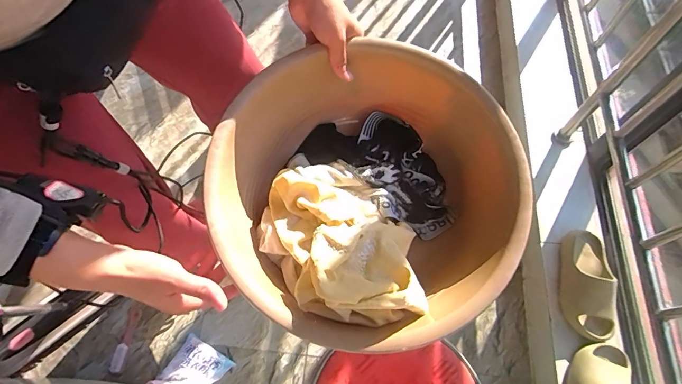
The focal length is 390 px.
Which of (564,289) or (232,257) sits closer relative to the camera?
(232,257)

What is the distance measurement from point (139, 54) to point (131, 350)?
79.5 centimetres

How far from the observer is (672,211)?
1033mm

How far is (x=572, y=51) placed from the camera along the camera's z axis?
125.4 centimetres

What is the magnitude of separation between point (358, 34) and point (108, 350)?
1.065 m

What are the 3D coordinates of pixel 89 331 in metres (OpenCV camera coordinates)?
(-0.693, 0.383, 1.060)

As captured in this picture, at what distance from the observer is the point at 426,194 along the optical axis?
1.761 ft

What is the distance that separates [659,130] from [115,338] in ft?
5.410

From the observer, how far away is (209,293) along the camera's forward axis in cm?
36.7

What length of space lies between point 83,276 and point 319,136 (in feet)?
1.087

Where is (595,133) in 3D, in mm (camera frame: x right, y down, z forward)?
(738, -169, 1117)

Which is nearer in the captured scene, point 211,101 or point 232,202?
point 232,202

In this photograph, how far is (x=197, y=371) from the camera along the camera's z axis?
981mm

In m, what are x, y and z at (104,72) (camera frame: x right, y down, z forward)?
(-0.276, -0.139, 0.450)

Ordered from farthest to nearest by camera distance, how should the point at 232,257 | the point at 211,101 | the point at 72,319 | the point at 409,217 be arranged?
1. the point at 72,319
2. the point at 211,101
3. the point at 409,217
4. the point at 232,257

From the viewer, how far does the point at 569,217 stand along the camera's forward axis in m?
1.078

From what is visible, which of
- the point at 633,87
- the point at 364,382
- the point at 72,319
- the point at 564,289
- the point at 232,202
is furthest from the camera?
the point at 633,87

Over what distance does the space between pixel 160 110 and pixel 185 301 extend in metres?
1.164

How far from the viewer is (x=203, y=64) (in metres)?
0.670

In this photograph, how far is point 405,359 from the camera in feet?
2.081

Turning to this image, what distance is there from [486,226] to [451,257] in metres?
0.077

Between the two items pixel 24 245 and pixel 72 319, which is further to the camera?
pixel 72 319

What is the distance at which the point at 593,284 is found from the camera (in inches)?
35.22
